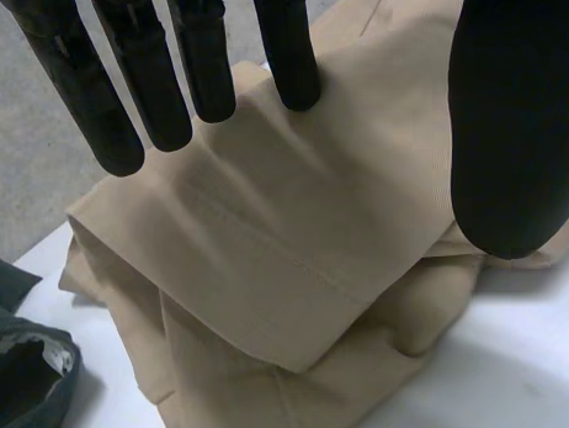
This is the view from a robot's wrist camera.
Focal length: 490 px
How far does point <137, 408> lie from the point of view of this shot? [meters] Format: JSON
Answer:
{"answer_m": 0.225}
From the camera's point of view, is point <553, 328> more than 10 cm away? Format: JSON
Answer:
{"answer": true}
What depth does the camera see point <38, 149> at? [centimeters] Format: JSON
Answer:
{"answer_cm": 60.0}
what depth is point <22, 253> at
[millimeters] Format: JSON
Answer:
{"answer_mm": 604}
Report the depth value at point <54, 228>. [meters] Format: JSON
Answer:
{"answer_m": 0.622}
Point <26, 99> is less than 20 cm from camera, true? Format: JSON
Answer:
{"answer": false}
